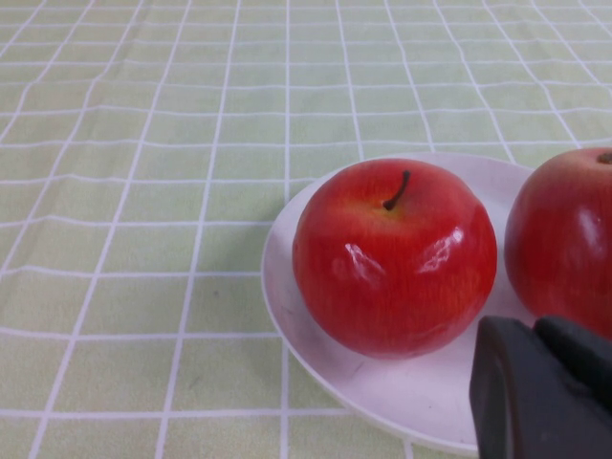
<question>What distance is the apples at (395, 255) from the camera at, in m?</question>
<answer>0.206</answer>
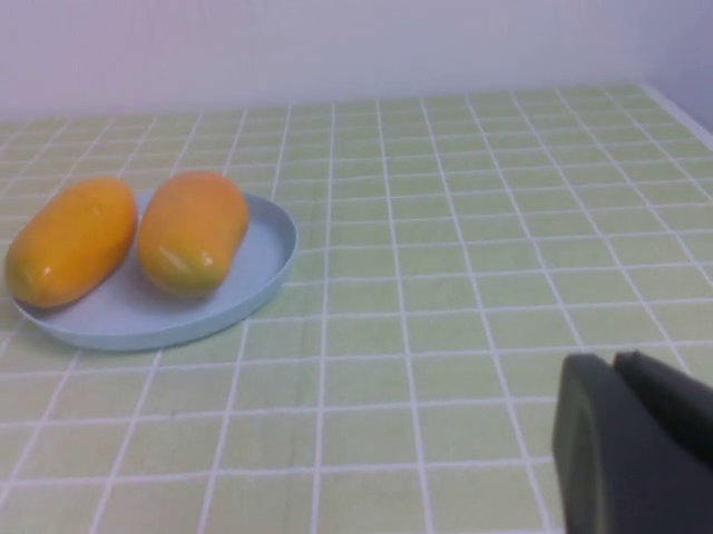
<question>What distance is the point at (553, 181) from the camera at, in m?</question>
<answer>0.559</answer>
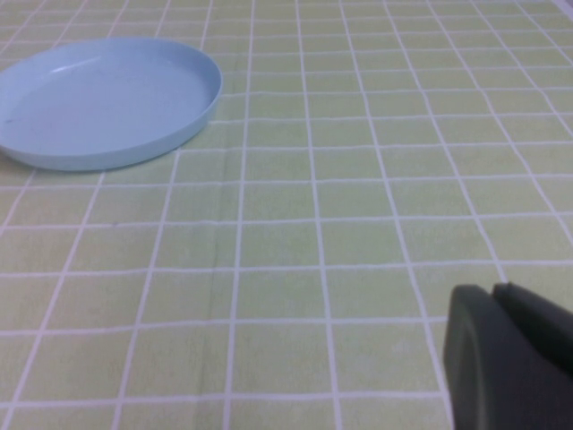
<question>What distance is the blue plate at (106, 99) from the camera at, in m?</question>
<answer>0.455</answer>
